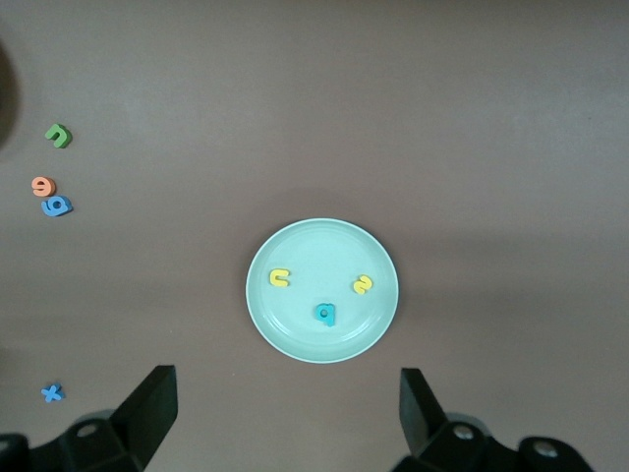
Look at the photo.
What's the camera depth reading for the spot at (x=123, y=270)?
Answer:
Roughly 0.52 meters
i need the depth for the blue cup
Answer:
I can't answer that: there isn't a blue cup in the photo.
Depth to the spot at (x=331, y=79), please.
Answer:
Roughly 0.47 meters
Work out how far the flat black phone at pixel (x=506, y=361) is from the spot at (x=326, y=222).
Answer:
I can't tell, because I don't see any flat black phone.
